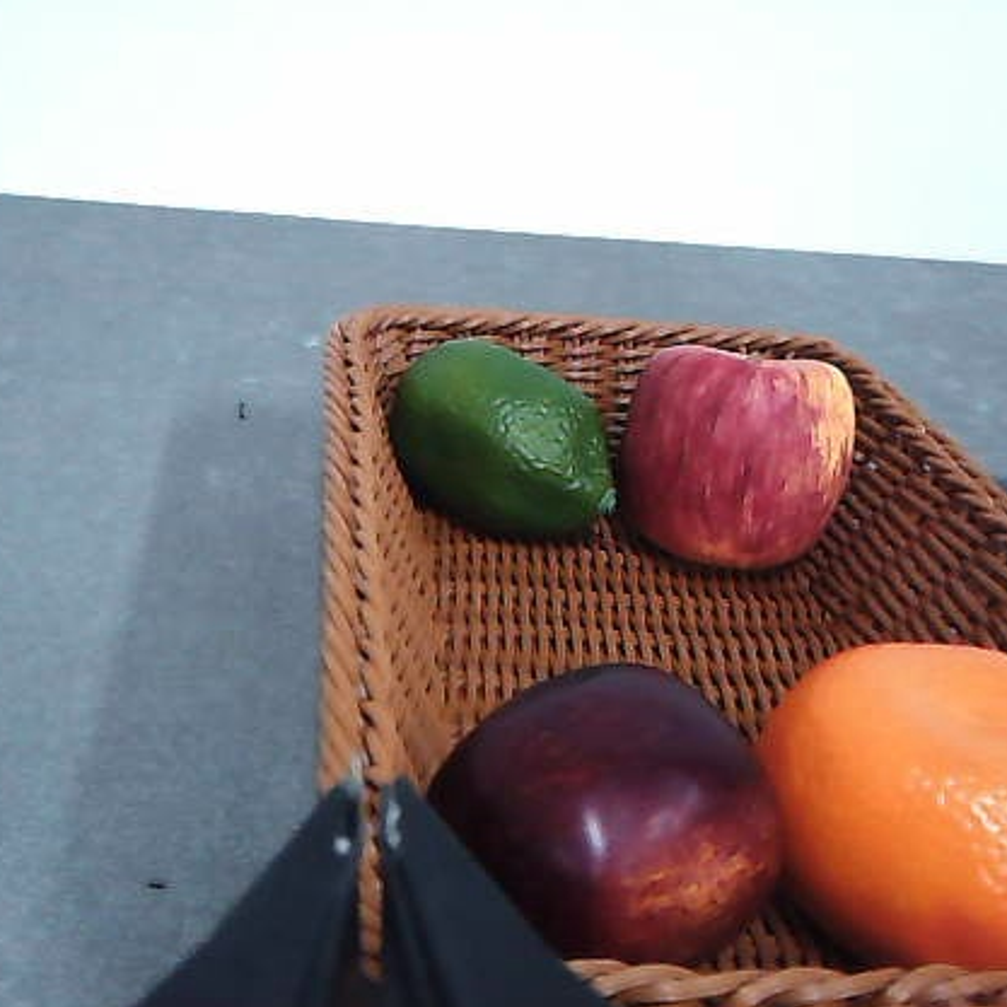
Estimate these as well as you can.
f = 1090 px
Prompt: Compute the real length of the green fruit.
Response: About 80 mm.

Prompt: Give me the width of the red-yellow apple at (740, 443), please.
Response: The red-yellow apple at (740, 443): about 69 mm.

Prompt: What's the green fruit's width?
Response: 57 mm or so.

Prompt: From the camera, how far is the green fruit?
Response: Maybe 346 mm.

